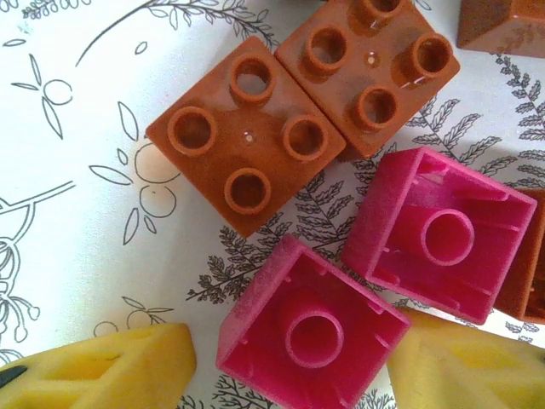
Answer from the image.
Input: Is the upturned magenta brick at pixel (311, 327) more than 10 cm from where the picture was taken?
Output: No.
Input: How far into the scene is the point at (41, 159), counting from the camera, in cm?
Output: Roughly 8.4 cm from the viewpoint.
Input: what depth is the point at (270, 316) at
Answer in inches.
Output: Depth: 3.4 in.
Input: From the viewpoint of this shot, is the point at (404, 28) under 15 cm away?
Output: Yes.
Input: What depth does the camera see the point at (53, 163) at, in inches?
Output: About 3.3 in from the camera.
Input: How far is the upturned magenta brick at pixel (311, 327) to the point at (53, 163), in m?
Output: It's about 0.078 m.
